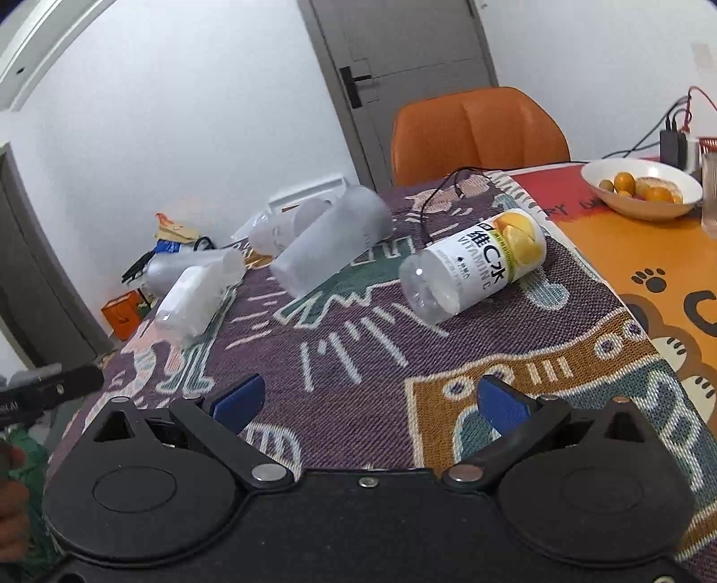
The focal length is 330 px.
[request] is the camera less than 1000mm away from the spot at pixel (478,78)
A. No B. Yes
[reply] A.
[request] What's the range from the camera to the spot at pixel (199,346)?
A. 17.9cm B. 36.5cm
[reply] B.
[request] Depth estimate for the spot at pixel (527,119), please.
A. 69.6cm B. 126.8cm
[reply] A.
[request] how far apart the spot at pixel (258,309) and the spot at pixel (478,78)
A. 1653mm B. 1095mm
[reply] A.
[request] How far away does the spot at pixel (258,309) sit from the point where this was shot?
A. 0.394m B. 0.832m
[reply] A.
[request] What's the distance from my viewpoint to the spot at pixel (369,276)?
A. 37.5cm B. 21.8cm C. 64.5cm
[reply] A.
